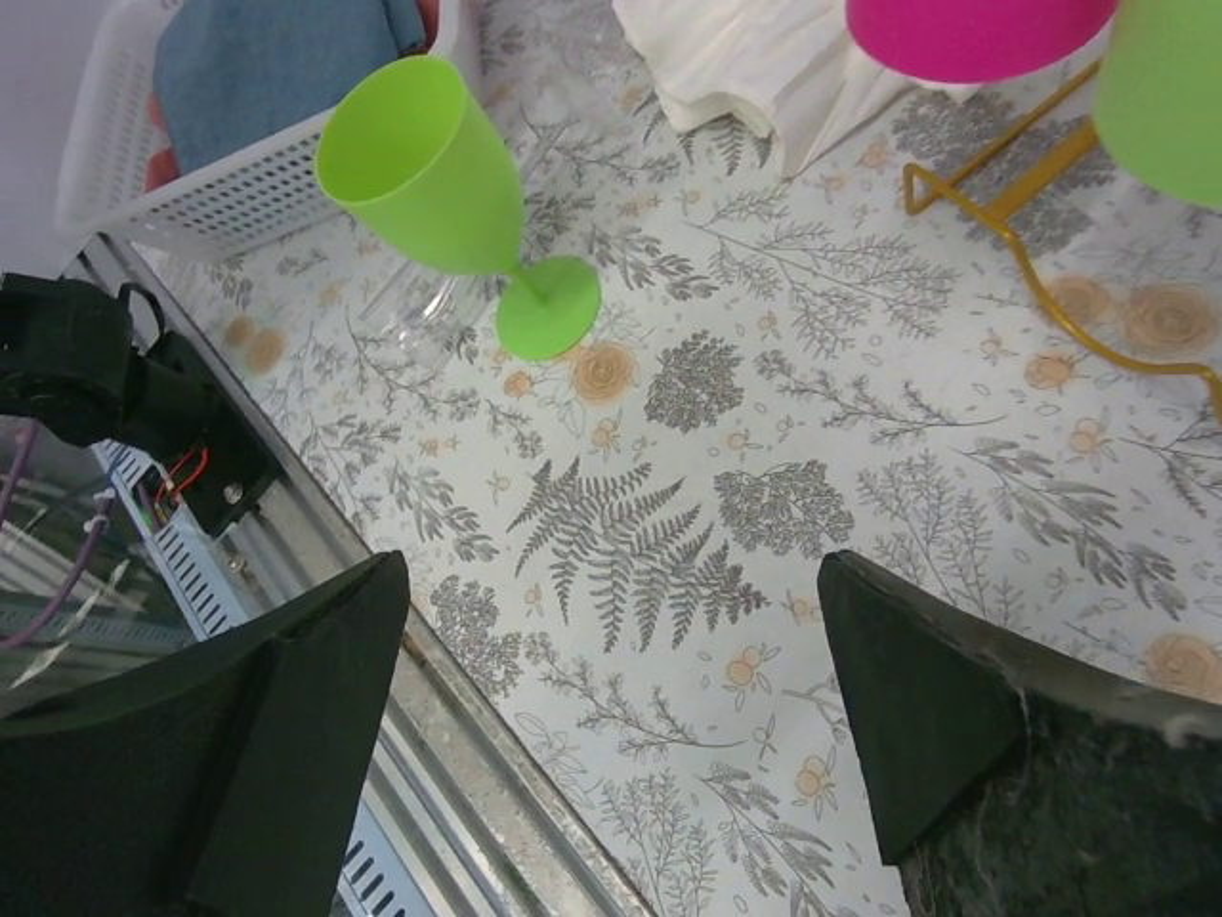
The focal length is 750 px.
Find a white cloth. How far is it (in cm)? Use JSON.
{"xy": [778, 65], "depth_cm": 41.1}
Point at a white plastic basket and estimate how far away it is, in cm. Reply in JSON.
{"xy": [235, 205], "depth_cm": 54.6}
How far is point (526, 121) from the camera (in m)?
0.551
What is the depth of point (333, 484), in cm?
50.4
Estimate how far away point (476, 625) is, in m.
0.430
